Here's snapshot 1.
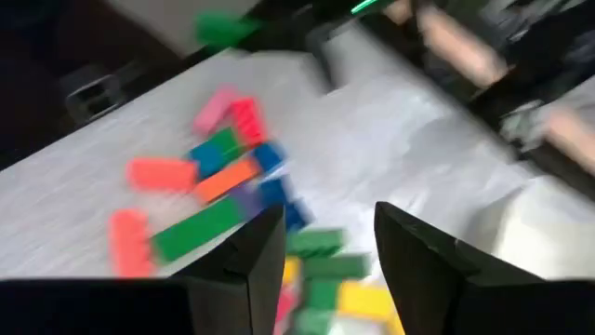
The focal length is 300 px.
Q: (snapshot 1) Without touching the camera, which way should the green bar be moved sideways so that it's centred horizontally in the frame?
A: right
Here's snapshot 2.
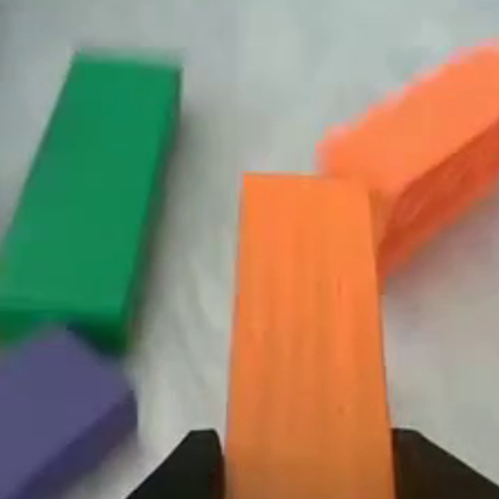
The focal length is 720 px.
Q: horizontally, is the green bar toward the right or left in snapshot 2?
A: left
